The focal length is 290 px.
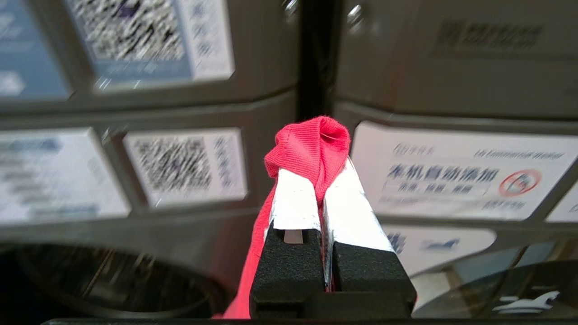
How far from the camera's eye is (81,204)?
0.320 metres

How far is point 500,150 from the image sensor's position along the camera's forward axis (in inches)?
11.49

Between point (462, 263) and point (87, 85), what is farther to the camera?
point (462, 263)

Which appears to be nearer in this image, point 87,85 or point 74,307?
point 87,85

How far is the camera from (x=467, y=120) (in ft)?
0.894

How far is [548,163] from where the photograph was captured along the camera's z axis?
0.987 ft

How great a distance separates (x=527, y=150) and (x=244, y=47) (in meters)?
0.296

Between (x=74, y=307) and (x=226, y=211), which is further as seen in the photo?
(x=74, y=307)

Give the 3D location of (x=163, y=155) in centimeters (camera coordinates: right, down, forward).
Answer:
(-12.8, -0.8, 29.5)

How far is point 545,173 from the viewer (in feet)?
1.013

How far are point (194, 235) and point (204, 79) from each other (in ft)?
0.696

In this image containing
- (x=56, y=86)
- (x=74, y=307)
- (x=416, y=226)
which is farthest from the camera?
(x=74, y=307)

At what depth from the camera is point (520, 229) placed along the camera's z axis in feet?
1.185

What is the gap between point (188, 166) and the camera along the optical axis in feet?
1.010

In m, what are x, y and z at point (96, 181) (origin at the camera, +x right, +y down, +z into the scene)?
(-0.200, 0.019, 0.301)

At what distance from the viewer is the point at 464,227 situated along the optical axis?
0.355 m

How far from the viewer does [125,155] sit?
289 millimetres

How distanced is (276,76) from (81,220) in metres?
0.278

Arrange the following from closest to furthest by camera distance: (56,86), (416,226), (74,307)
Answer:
1. (56,86)
2. (416,226)
3. (74,307)

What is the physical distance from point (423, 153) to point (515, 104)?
0.089 m

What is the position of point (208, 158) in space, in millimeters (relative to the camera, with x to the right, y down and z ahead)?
(-84, -5, 305)

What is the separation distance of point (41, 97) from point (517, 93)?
418 mm

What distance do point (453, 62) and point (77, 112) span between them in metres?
0.329
